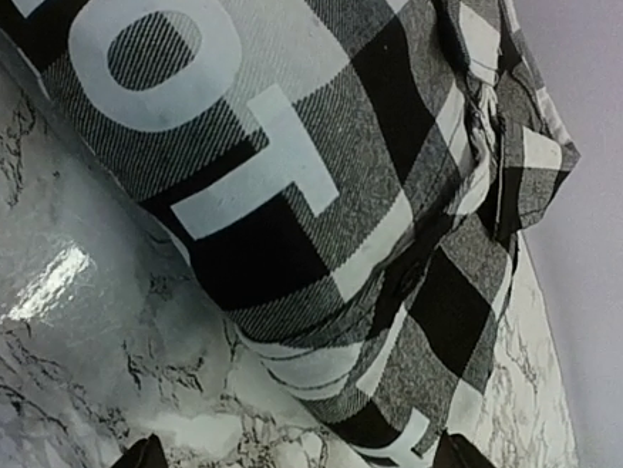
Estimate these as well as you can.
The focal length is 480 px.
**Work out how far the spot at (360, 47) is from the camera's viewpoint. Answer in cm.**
Approximately 11.8 centimetres.

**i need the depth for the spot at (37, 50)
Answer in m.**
About 0.086 metres from the camera.

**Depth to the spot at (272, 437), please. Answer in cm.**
It's about 18.7 centimetres away.

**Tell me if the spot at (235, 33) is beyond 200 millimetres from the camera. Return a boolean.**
False

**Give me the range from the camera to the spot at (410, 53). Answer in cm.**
14.2 centimetres or so.

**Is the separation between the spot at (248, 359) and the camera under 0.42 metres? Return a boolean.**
True

